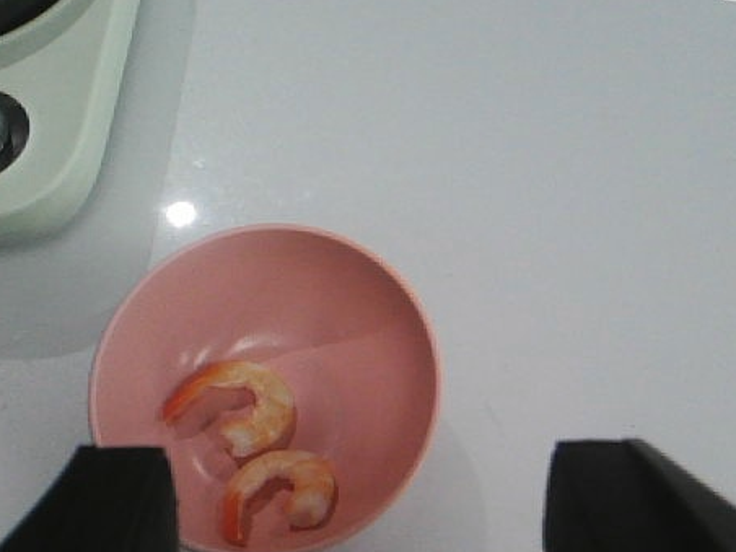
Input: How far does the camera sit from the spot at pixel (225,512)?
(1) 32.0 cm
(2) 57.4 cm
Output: (1)
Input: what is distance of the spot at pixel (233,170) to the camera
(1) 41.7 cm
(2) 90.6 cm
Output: (1)
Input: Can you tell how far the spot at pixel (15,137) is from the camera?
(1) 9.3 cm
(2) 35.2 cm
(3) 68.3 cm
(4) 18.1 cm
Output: (2)
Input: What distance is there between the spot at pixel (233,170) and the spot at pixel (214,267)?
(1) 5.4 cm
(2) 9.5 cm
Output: (2)
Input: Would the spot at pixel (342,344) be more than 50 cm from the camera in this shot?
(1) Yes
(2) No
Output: (2)
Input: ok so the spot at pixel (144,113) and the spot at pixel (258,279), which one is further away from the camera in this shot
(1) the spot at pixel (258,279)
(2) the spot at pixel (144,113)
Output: (2)
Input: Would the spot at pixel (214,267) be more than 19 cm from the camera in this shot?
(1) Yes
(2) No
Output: (1)
